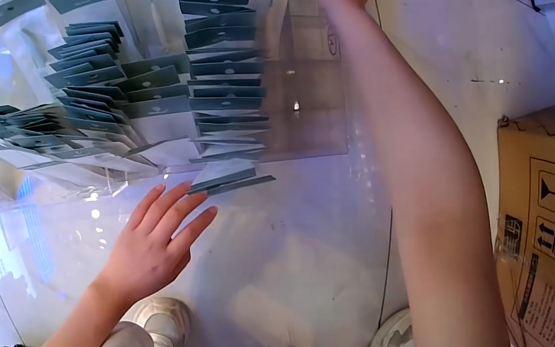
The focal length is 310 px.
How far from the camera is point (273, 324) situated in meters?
0.501

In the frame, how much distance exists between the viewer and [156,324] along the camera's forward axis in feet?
1.390

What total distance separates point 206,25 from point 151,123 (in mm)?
125

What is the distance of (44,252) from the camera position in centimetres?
215.8

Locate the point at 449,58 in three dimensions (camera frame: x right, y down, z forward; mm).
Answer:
(321, -215, 469)

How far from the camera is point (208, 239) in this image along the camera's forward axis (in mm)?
454

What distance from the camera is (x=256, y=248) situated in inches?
18.47

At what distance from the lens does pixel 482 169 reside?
0.531 meters

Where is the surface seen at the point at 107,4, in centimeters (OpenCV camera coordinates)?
(-15.7, -17.1, 23.1)

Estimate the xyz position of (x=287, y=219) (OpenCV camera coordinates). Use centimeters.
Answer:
(1.6, 7.2, 47.1)

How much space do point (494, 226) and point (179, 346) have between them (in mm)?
701

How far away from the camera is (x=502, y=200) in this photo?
1.762ft

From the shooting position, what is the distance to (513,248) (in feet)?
1.666

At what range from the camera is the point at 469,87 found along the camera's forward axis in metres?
0.484
